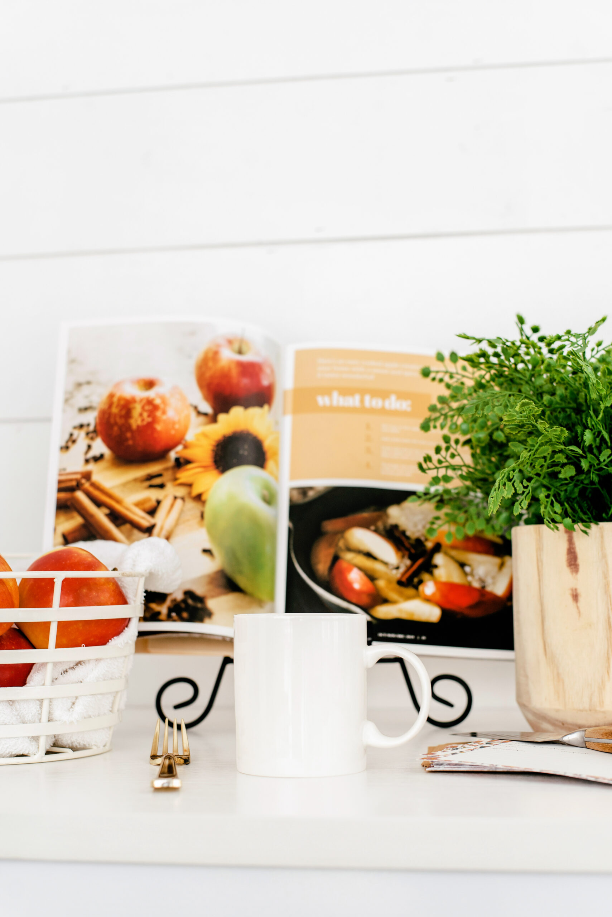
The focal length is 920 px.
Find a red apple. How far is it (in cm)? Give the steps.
Location: (71, 600)
Edge pixels: (34, 561), (111, 639)
Size in the image = √((111 - 34)² + (639 - 561)²) = 110 px
Actual size ≈ 7.1 cm
Distance from the camera = focal length × actual size / size in the image = 920 × 7.1 / 110 = 59.4 cm
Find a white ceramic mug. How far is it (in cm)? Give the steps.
Location: (309, 694)
Edge pixels: (234, 665), (415, 734)
Size in the image = √((415 - 234)² + (734 - 665)²) = 194 px
Actual size ≈ 11.5 cm
Distance from the camera = focal length × actual size / size in the image = 920 × 11.5 / 194 = 54.5 cm
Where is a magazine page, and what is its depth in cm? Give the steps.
Location: (173, 457)
Edge pixels: (132, 322), (225, 635)
Size in the image = √((225 - 132)² + (635 - 322)²) = 327 px
Actual size ≈ 27.4 cm
Distance from the camera = focal length × actual size / size in the image = 920 × 27.4 / 327 = 77.1 cm
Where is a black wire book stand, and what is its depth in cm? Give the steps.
Location: (391, 658)
Edge pixels: (158, 694), (471, 694)
Size in the image = 471 - 158 = 313 px
Actual size ≈ 24.7 cm
Distance from the camera = focal length × actual size / size in the image = 920 × 24.7 / 313 = 72.6 cm
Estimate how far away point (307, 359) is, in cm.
80.4
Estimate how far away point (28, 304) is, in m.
0.905
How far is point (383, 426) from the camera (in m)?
0.791
